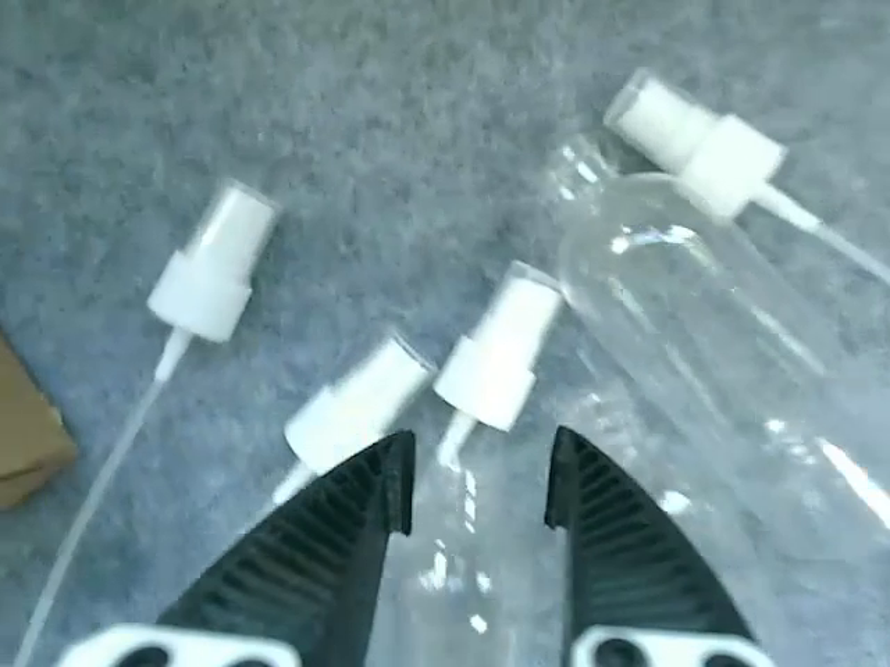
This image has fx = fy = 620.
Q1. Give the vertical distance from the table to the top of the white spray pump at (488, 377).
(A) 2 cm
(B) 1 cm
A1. (A) 2 cm

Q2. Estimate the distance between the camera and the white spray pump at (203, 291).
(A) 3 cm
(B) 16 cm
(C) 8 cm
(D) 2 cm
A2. (B) 16 cm

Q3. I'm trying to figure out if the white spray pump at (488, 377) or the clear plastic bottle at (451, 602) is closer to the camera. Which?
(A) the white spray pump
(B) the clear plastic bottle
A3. (A) the white spray pump

